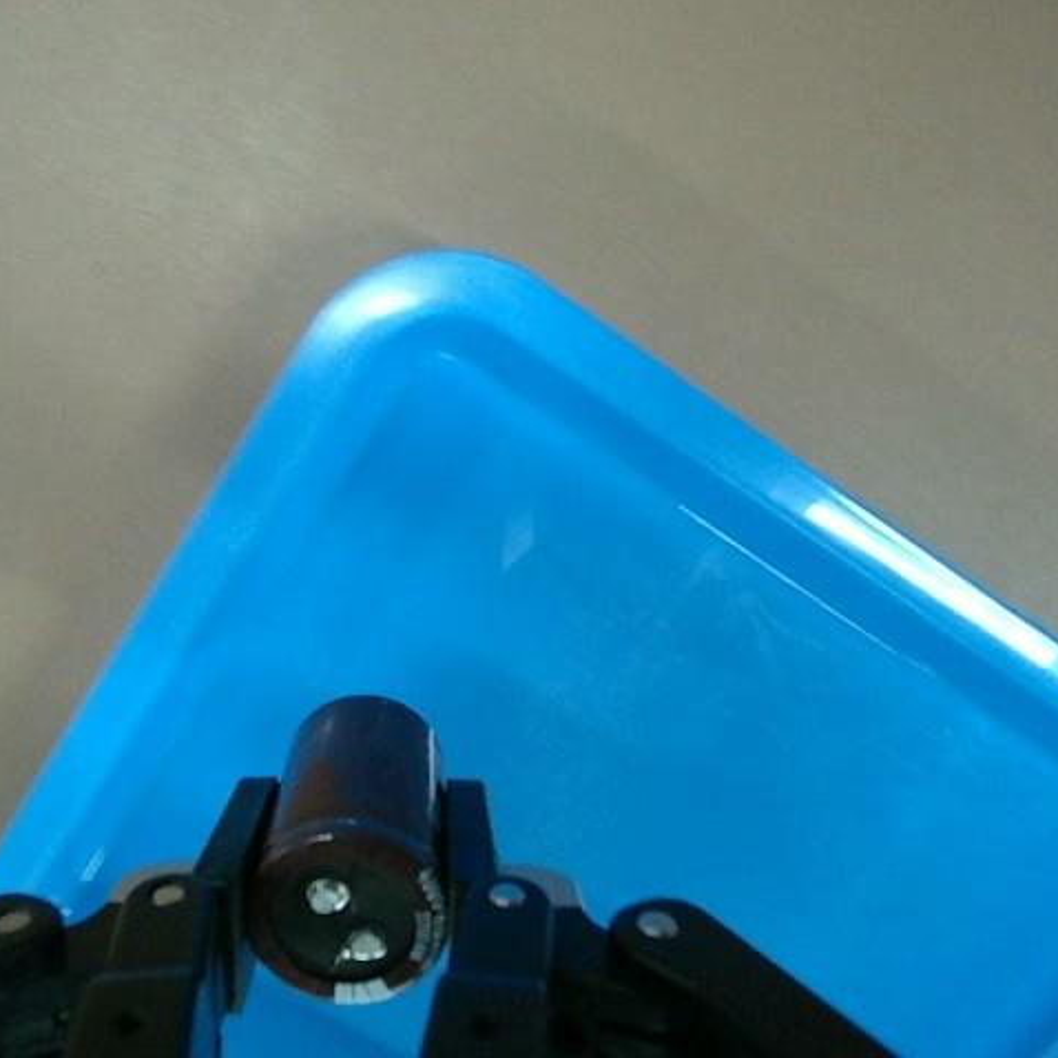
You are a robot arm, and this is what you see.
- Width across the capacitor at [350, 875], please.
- 2.6 centimeters.
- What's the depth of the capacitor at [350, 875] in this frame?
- 12.1 centimeters.
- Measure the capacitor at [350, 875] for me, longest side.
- 5.3 centimeters.
